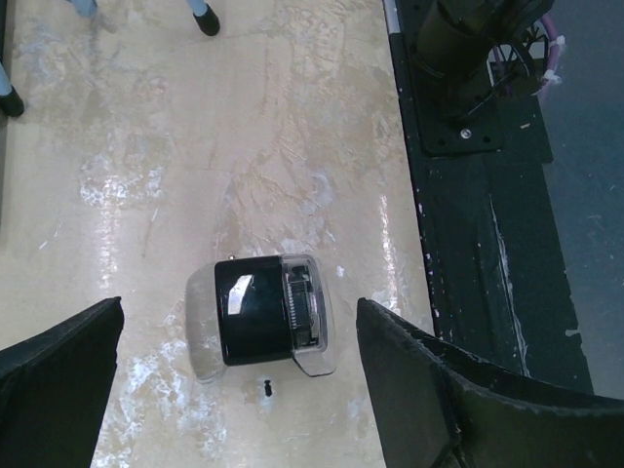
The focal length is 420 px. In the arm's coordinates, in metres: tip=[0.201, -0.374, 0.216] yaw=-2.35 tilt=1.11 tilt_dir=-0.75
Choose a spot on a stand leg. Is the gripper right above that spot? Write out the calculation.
Stand leg: pixel (12, 104)
Going straight down, the gripper lands at: (239, 307)
Error right in the picture ≈ -0.226 m
Error up in the picture ≈ 0.199 m
Picture right, in the arm's axes = (cos(yaw), sin(yaw)) = (cos(-2.35), sin(-2.35)) = (-0.703, -0.711)
Picture up, in the arm's axes = (-sin(yaw), cos(yaw)) = (0.711, -0.703)
Move = error right × picture right + error up × picture up = -0.226 × (-0.703, -0.711) + 0.199 × (0.711, -0.703) = (0.300, 0.021) m
New position = tip + move = (0.201, -0.374) + (0.300, 0.021) = (0.501, -0.353) m
Distance to move = √(0.300² + 0.021²) = 0.301 m
Lined up (within 0.02 m)? 0.301 ≥ 0.02, so no
